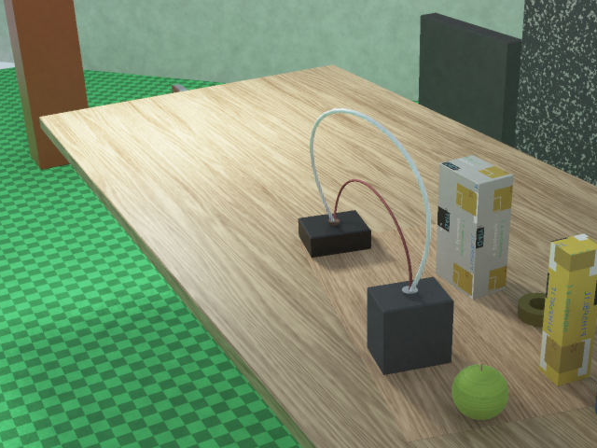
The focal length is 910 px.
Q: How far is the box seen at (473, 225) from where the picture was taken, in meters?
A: 1.26m.
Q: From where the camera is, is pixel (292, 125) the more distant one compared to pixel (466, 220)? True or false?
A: True.
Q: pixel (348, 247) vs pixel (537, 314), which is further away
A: Pixel (348, 247).
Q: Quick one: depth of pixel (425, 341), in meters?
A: 1.13m.
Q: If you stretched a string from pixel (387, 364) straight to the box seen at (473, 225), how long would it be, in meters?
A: 0.25m.
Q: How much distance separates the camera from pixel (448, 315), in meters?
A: 1.13m.
